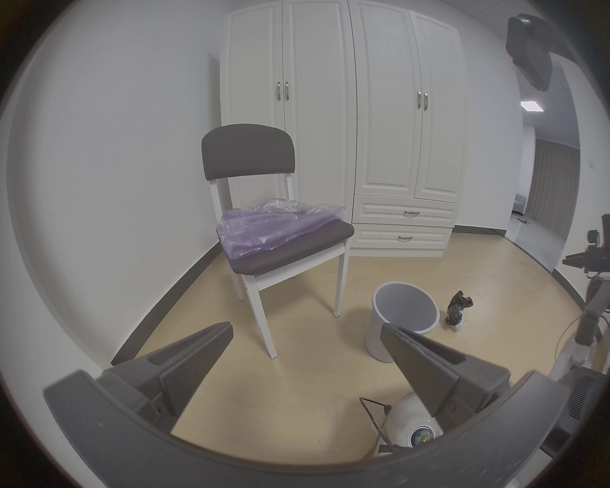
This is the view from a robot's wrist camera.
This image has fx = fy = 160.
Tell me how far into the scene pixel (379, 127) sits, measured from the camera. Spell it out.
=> Seven hundred forty-four millimetres
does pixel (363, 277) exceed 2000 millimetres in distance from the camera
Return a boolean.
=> False
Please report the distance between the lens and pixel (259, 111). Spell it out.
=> Seven hundred fifty-six millimetres
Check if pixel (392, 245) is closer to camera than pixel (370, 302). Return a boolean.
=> False
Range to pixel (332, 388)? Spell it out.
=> Four hundred thirty-six millimetres
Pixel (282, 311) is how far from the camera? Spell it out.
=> Seven hundred fifty-one millimetres
